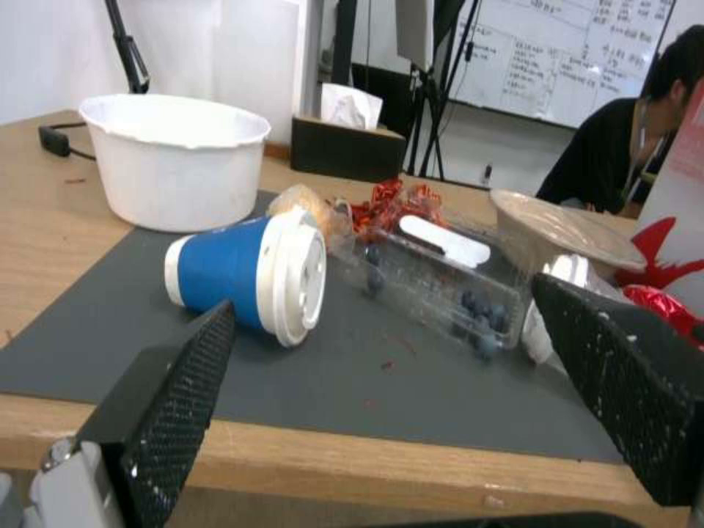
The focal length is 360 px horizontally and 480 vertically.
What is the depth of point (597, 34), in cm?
239.1
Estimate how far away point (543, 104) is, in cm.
253.8
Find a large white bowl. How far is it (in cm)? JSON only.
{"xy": [179, 158], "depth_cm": 38.3}
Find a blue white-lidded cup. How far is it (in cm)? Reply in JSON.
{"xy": [262, 262], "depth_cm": 26.2}
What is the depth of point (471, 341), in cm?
33.7
